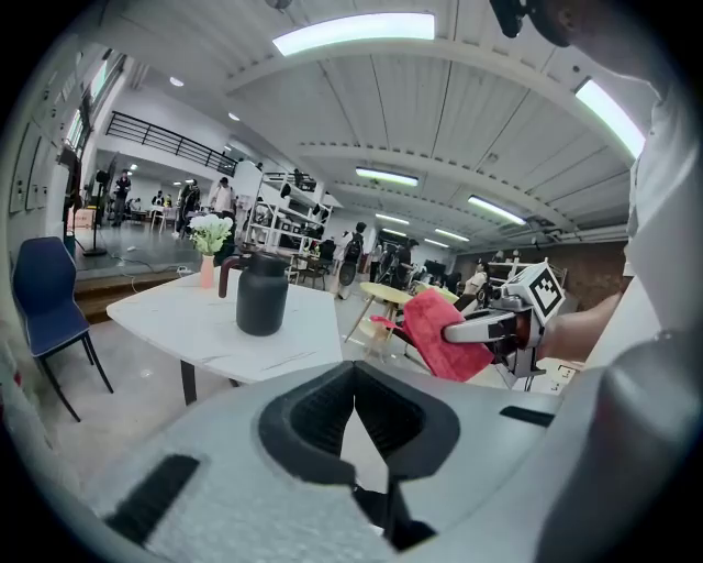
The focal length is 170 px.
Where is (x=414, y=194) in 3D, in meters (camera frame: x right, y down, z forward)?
(1.677, -2.261, 3.954)

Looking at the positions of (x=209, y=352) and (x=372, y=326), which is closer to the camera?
(x=209, y=352)

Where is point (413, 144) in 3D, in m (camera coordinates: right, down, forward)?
(0.978, -2.121, 2.091)

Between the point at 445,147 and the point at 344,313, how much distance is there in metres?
3.058

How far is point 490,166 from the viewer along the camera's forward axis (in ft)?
5.905

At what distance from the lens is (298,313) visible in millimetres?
609

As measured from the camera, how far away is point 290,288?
861 millimetres

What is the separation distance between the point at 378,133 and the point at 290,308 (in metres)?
2.881

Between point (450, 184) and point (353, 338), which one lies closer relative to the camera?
point (353, 338)

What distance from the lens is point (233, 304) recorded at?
0.514m

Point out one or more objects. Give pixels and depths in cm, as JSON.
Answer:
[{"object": "kettle", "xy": [261, 293], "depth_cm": 37.2}]

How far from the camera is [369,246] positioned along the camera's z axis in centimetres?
510.3

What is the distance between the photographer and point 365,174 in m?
2.936

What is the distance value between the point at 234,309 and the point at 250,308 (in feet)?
0.603

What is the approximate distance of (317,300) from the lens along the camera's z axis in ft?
2.666

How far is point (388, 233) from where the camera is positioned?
535.9 cm

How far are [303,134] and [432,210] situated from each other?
399.2 cm

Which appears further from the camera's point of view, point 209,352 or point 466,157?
point 466,157
